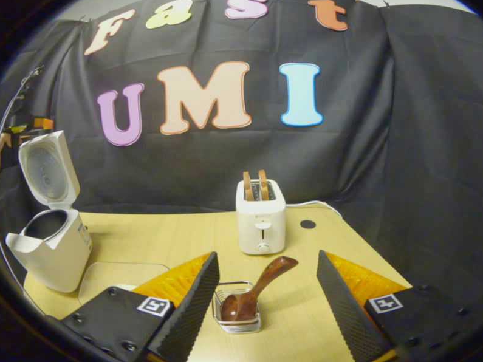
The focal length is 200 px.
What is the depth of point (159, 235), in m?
0.567
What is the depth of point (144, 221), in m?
0.639
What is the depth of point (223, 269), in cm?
44.5
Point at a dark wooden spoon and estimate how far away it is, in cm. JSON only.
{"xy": [240, 304], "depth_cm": 25.8}
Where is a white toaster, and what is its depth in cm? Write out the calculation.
Pixel: (259, 211)
Edges: (236, 217), (285, 217)
Size in the image = 285 - 236 = 49 px
Real size ≈ 11.9 cm
Distance = focal length * real size / size in the image = 200 * 11.9 / 49 = 48.6 cm
